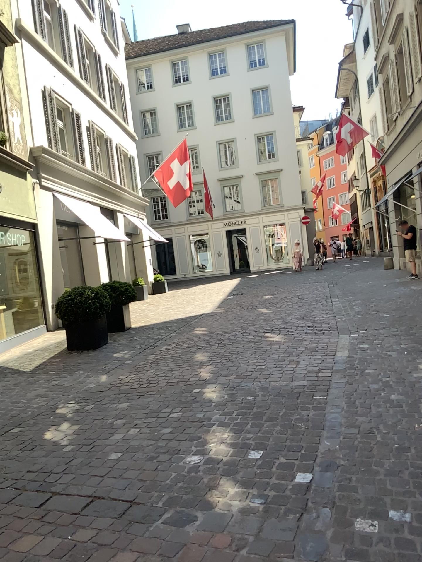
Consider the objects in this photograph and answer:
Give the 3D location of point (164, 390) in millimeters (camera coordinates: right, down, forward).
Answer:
(-457, 1084, 4516)

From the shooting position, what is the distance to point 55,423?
3984 millimetres

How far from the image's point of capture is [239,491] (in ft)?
8.13

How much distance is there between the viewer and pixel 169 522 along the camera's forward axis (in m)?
2.28

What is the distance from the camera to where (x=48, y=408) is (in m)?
4.47

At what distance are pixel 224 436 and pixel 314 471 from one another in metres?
0.79

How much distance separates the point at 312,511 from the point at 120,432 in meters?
1.77

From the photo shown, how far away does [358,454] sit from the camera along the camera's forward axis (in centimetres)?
277

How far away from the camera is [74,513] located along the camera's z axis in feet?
8.06

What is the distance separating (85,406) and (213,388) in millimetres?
1211

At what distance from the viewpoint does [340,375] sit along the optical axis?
14.3 ft

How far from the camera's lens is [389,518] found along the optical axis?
2.13 m

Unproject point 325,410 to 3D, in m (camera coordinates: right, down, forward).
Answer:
(0.86, 1.00, 3.53)

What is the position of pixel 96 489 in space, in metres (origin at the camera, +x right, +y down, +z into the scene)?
(-0.67, 1.22, 2.69)

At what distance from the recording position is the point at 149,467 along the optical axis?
9.46 ft
